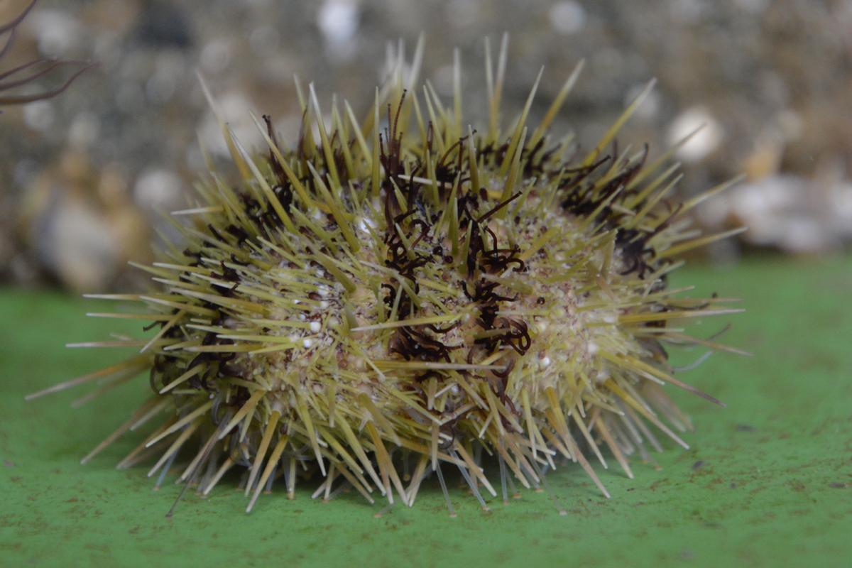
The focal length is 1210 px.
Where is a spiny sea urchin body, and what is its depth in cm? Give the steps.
Position in the image: (417, 307)
Endpoints: (54, 388), (708, 240)
Size in the image = √((708 − 54)² + (388 − 240)²) = 671 px
Actual size ≈ 4.8 cm
Distance from the camera = focal length × actual size / size in the image = 1210 × 4.8 / 671 = 8.7 cm
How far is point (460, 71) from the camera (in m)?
0.151
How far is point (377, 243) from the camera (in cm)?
8.5
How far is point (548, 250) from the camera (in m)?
0.087
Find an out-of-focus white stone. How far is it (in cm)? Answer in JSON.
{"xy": [699, 137], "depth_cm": 15.3}
